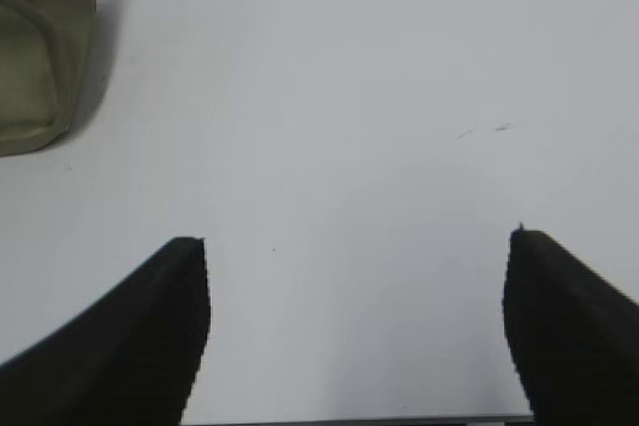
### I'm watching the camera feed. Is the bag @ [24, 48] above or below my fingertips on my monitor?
above

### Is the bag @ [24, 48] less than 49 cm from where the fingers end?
yes

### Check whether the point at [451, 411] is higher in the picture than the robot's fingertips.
no

